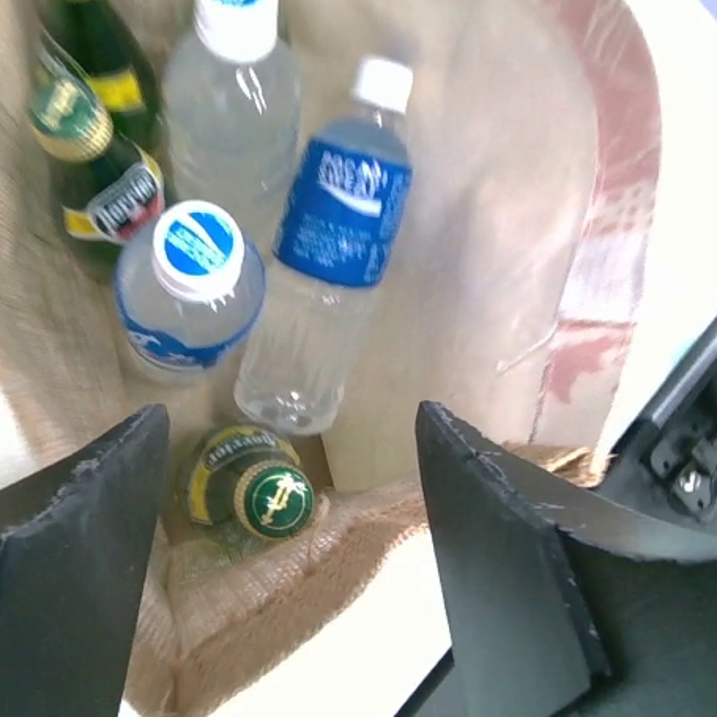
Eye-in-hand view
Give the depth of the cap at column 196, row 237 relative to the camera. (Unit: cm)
21.0
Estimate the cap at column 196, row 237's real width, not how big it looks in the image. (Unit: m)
0.031
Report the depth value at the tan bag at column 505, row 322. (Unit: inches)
9.3
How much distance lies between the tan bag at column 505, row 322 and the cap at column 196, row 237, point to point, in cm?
12.1
